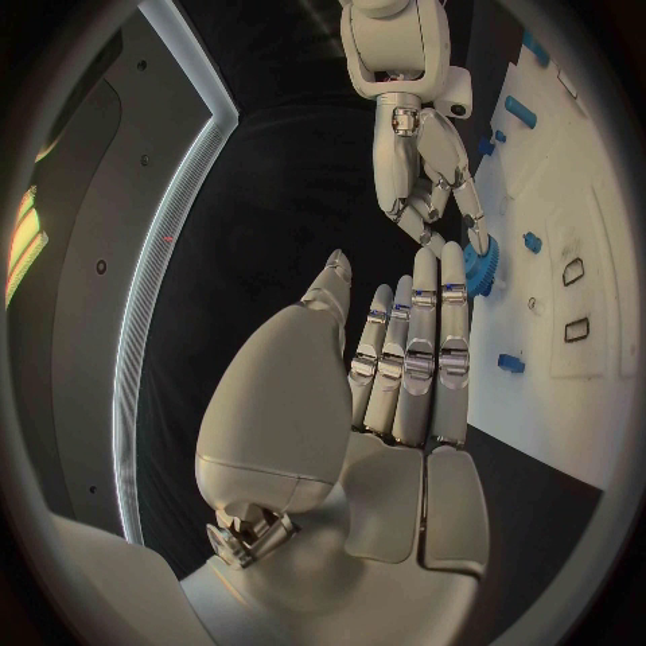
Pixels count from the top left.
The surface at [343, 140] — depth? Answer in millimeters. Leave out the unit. 795
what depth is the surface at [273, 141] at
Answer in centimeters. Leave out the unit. 91.6
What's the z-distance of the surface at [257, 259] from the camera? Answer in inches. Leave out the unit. 28.8
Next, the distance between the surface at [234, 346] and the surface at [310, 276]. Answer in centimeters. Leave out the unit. 36.5
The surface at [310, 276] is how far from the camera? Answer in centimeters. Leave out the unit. 66.9
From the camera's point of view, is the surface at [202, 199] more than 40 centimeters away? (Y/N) Y
